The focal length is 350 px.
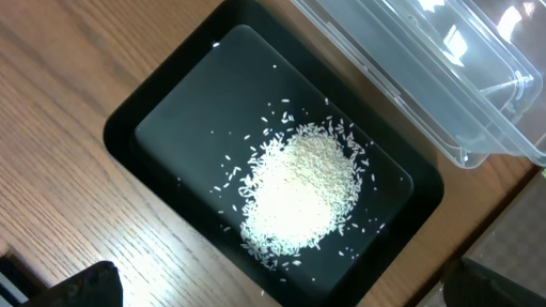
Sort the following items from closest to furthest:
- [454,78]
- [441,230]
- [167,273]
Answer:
1. [454,78]
2. [167,273]
3. [441,230]

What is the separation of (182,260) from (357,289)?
0.570 feet

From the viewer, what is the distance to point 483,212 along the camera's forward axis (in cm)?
36.4

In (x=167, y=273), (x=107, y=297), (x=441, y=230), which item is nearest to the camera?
(x=107, y=297)

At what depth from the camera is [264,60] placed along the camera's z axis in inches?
13.86

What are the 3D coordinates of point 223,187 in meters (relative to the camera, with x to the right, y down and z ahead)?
(-0.048, 0.034, 0.341)

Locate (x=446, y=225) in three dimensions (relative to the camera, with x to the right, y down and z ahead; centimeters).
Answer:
(18.2, 7.6, 36.0)

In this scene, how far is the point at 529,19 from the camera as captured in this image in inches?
12.70

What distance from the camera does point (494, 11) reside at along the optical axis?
1.130 feet

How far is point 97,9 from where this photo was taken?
1.125 ft

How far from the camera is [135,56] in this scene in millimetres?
343

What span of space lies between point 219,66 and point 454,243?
305mm

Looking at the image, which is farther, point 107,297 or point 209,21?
point 209,21

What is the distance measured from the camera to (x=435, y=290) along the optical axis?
0.353 meters

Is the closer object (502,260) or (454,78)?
(454,78)

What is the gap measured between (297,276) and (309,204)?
0.072m

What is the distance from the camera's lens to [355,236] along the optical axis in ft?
1.148

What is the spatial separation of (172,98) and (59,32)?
0.415 feet

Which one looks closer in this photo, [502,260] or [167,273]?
[167,273]

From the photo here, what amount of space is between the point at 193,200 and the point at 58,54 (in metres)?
0.193

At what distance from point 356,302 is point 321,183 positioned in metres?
0.119

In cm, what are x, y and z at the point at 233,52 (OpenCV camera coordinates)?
(-4.0, -10.1, 35.0)

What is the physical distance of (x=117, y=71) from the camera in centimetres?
34.1
